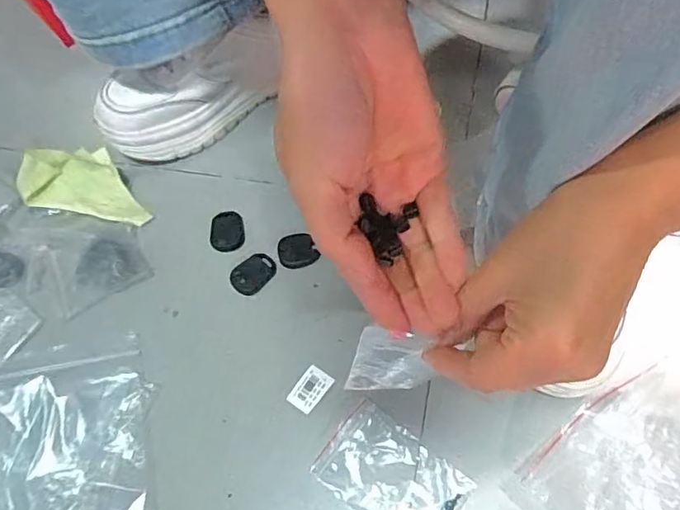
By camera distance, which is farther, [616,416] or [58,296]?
[58,296]

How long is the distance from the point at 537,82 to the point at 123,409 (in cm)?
37.3

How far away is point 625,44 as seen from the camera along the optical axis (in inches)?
6.72

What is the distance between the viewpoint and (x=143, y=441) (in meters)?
0.414

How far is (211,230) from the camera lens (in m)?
0.492

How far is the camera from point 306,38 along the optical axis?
196 millimetres

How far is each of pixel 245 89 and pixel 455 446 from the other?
37.0 cm

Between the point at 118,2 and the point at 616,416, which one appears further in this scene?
the point at 118,2

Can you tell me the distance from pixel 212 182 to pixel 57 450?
256 millimetres

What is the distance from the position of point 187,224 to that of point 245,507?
0.823 feet

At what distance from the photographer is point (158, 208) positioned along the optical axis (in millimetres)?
513

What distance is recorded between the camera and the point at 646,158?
197mm

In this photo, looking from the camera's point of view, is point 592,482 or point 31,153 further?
point 31,153

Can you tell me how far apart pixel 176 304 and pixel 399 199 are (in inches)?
11.35

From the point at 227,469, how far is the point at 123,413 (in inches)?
3.64

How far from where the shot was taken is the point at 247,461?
40.4cm

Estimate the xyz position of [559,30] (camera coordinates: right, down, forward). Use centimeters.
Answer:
(9.3, -9.5, 21.9)

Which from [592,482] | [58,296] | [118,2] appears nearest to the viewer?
[592,482]

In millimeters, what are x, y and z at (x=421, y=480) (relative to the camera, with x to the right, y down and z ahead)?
(60, 165, 378)

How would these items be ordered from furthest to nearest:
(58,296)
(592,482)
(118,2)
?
(58,296) > (118,2) > (592,482)

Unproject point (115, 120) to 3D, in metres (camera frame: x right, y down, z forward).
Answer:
(-0.193, -0.116, 0.496)

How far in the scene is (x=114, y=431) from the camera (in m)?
0.419

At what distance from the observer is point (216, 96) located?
0.508 metres
